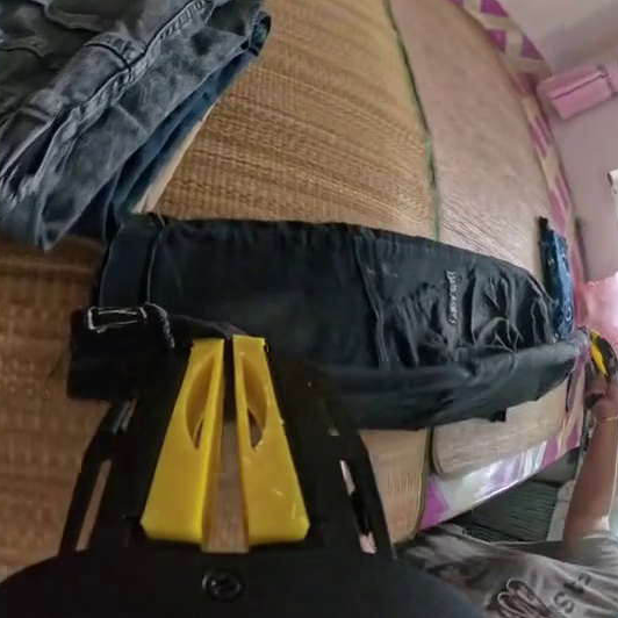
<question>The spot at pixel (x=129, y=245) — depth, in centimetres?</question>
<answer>29.9</answer>
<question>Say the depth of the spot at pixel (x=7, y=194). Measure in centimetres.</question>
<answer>13.8</answer>
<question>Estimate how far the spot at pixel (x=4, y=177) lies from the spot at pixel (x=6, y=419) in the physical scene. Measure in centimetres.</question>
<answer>24.6</answer>
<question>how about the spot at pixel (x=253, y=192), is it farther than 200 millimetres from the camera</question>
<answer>yes</answer>
